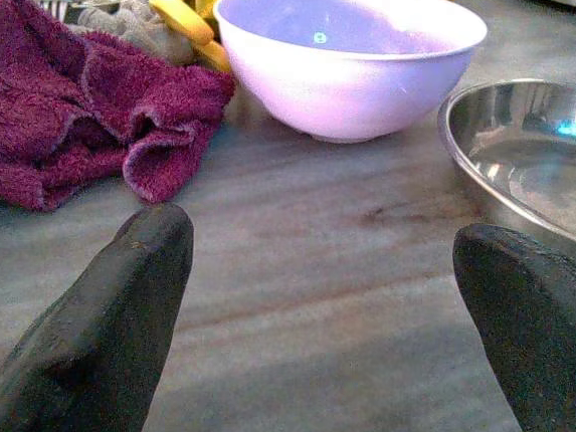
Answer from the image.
What's the depth of the spot at pixel (x=572, y=290) in this frame?
roughly 6.8 cm
Kindly provide the distance between the spot at pixel (x=112, y=223) and the spot at pixel (x=570, y=109).
roughly 24.8 cm
Depth-wise, the spot at pixel (x=570, y=109) or the spot at pixel (x=136, y=331): which comes first?
the spot at pixel (x=136, y=331)
the depth at the spot at pixel (x=112, y=223)?
roughly 17.2 cm
For this image, determine the depth of the spot at pixel (x=368, y=82).
roughly 17.4 cm
Kindly provide the distance between the spot at pixel (x=136, y=331) and the spot at pixel (x=572, y=290).
roughly 7.4 cm
